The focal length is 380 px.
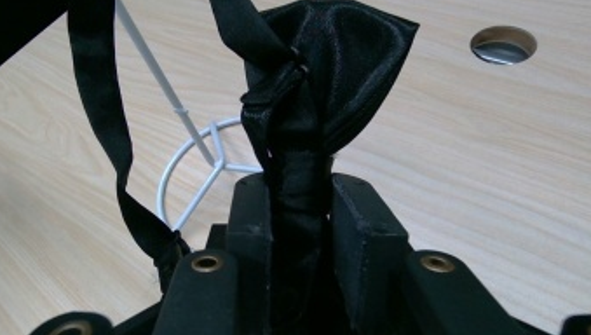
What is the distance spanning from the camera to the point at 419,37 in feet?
1.19

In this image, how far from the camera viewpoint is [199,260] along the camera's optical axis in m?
0.07

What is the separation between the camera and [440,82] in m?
0.33

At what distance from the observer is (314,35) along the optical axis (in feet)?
0.30

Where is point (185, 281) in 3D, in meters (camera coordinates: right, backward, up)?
(-0.019, -0.064, -0.020)

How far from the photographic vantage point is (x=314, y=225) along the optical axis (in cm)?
9.4

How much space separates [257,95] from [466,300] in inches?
2.43

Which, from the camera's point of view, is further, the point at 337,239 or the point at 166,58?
the point at 166,58

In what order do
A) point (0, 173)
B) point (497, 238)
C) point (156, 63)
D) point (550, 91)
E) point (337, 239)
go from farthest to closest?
point (0, 173)
point (550, 91)
point (497, 238)
point (156, 63)
point (337, 239)

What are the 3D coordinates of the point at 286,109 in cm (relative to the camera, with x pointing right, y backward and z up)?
(-0.2, -9.3, 1.4)

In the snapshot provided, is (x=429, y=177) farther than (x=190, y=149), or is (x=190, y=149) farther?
(x=190, y=149)

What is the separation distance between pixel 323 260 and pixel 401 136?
229mm

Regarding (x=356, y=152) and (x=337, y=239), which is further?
(x=356, y=152)

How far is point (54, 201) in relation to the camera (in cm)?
33.6

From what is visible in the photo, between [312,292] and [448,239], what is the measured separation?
18.8cm

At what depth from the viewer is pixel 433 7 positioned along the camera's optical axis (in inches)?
15.05

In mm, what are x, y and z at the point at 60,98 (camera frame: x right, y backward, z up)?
(-275, -424, 81)

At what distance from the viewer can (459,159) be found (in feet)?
0.93

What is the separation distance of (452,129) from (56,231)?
1.118 ft

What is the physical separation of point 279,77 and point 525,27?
1.108 ft

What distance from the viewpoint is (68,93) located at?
1.397ft

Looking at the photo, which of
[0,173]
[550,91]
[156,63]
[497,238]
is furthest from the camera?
[0,173]

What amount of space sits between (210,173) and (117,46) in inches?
10.09
